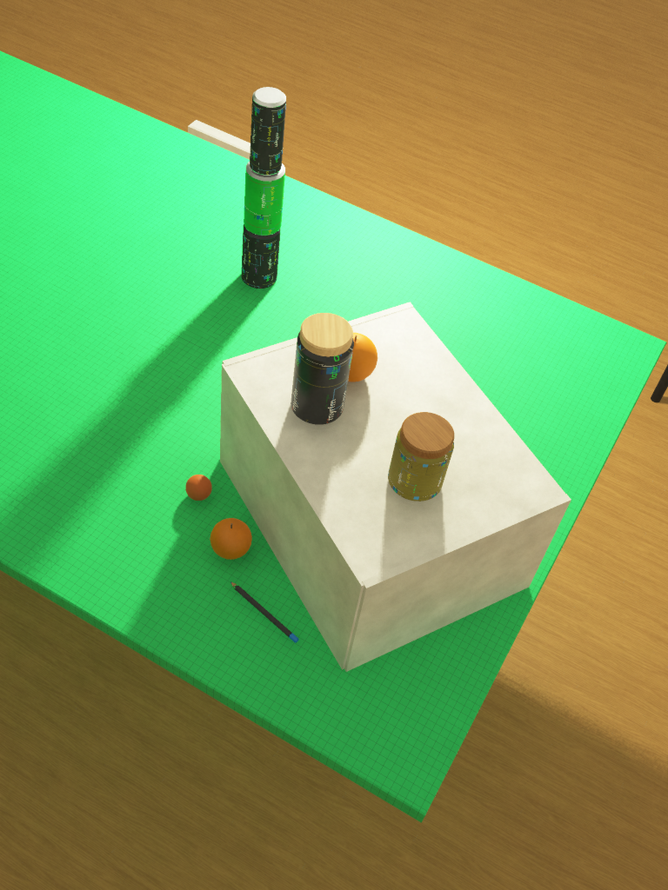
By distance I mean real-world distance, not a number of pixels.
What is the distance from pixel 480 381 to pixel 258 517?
49.8 cm

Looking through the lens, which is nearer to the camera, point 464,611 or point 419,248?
point 464,611

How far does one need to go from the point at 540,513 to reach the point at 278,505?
0.354 metres

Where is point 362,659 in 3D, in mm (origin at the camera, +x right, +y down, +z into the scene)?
(38, 292, 1358)

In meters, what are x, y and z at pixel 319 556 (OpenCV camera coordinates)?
(-0.019, 0.145, 1.296)

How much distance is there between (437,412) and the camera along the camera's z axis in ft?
4.540

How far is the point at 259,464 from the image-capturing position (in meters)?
1.395

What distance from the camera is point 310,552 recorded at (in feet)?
4.334

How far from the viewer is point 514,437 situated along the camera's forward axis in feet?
4.491

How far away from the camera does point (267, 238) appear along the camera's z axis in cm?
173.8

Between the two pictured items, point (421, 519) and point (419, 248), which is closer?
point (421, 519)

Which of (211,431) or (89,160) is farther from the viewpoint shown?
(89,160)

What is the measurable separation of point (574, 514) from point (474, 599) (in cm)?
27.1

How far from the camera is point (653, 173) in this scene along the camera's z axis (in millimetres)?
3554

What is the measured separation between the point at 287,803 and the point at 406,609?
89.3cm

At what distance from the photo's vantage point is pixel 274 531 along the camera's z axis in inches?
56.49

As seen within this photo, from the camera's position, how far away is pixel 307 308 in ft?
5.935
